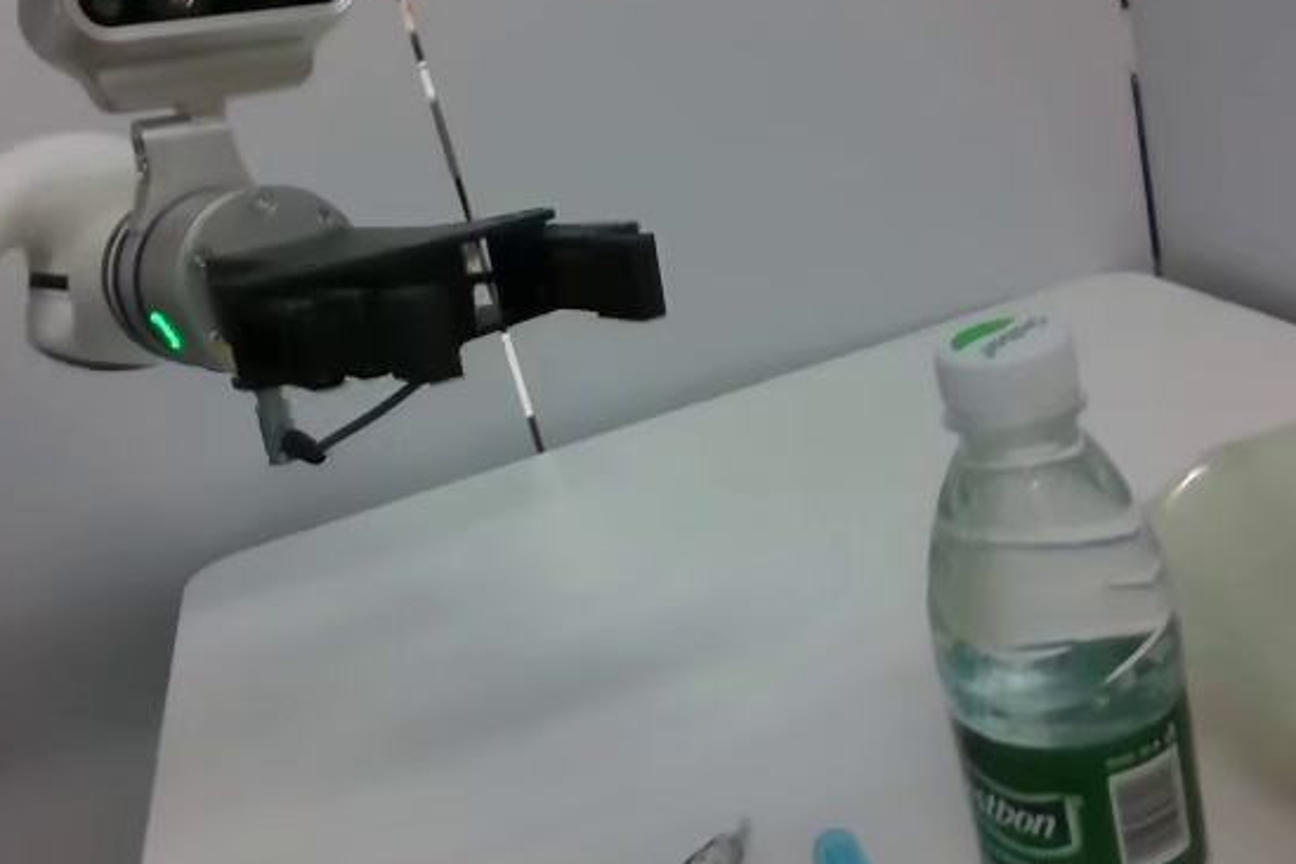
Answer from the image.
the bottle cap at pixel (1009, 371), width
I need it in centimeters.
The width of the bottle cap at pixel (1009, 371) is 3 cm.
